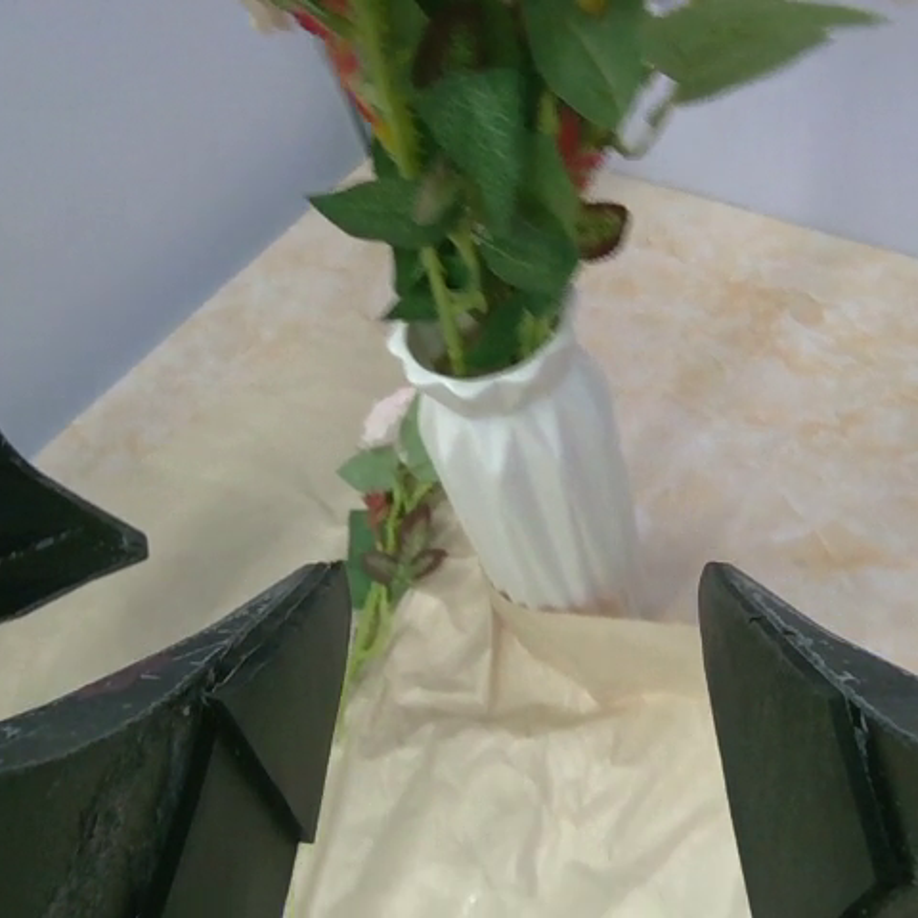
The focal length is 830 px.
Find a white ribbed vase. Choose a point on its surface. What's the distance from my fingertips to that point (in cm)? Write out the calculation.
Where the fingertips would meet: pixel (517, 578), depth ≈ 14.9 cm
White ribbed vase: pixel (519, 425), depth ≈ 30.6 cm
Ahead = object depth − fingertip depth = 30.6 − 14.9 = 15.7 cm
Right of the fingertips ≈ -0.4 cm
Down from the fingertips ≈ -3.5 cm
Distance = √(ahead² + right² + down²) = √(15.7² + (-0.4)² + (-3.5)²) = 16.1 cm
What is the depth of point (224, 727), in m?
0.089
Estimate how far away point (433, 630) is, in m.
0.499
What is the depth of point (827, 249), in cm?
61.9
